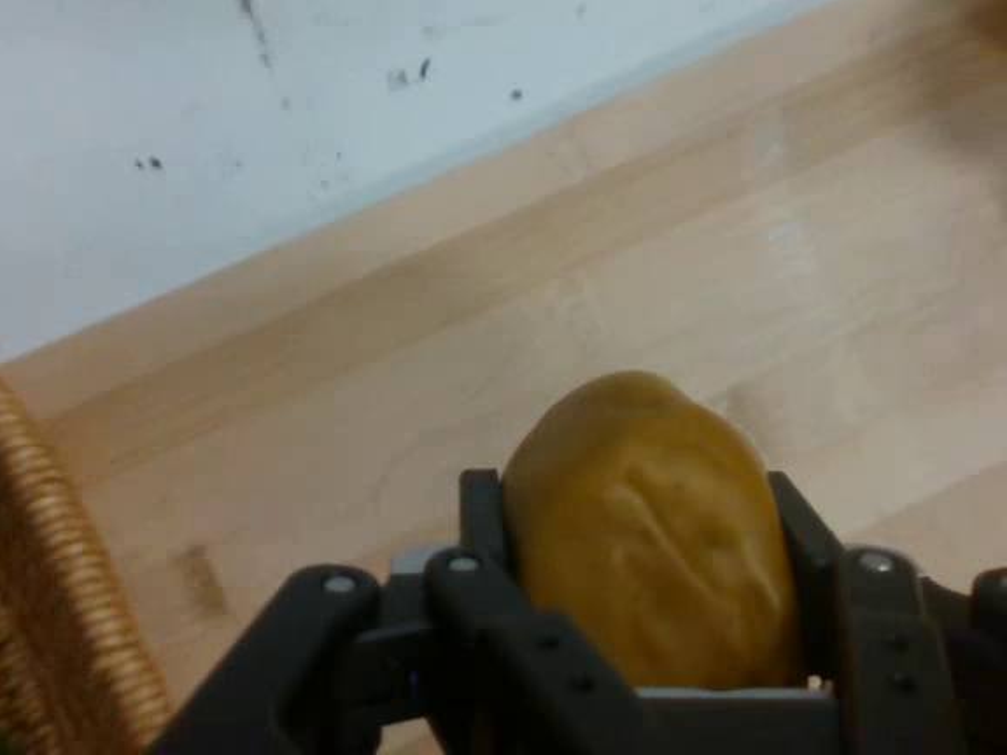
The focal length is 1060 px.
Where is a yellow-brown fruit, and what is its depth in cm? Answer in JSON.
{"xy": [643, 519], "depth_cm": 15.0}
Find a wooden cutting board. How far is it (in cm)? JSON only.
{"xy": [771, 230], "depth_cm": 31.0}
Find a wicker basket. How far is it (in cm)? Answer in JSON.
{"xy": [0, 580], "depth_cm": 27.6}
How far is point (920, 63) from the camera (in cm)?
32.1
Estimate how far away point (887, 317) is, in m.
0.303
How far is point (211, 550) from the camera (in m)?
0.292
